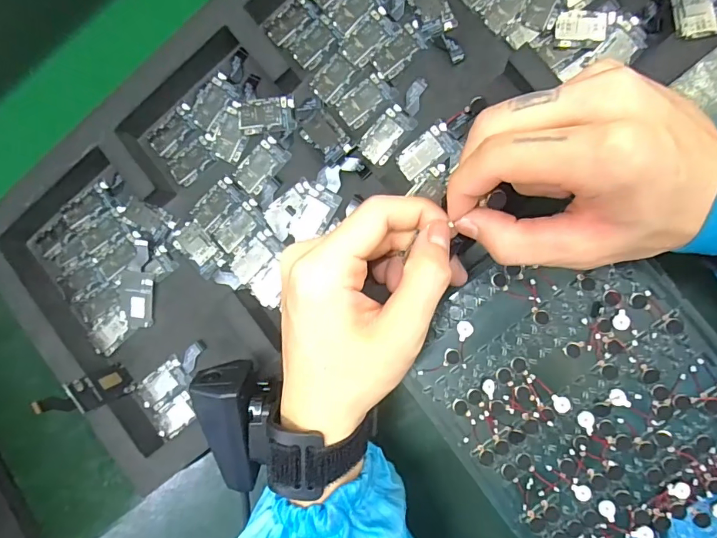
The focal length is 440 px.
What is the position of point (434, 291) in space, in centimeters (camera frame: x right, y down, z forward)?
(3.5, 1.0, 19.5)

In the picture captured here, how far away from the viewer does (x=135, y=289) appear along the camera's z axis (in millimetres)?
320

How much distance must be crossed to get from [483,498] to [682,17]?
0.996ft

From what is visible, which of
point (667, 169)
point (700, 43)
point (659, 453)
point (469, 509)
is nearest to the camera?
point (667, 169)

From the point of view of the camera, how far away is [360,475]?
0.24 m

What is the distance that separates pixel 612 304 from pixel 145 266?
309 millimetres

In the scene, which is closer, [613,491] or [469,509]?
[613,491]

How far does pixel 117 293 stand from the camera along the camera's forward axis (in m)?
0.32

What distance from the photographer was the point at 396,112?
28.3 centimetres

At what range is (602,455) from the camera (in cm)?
26.2

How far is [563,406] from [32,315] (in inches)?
14.17

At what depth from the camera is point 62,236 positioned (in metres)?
0.34

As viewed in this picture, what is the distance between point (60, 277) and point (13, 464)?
0.16 metres

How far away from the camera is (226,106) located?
30.6cm

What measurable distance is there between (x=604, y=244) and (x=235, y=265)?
0.744 ft

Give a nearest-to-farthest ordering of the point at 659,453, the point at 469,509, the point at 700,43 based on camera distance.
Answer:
the point at 700,43
the point at 659,453
the point at 469,509

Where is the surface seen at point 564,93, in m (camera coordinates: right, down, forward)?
(0.081, -0.069, 0.168)

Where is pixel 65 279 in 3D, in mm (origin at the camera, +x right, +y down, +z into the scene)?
(-210, 8, 337)

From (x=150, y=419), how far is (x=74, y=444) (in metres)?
0.08

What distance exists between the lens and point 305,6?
295mm

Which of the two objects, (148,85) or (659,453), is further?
(148,85)

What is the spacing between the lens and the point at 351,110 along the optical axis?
0.29 m
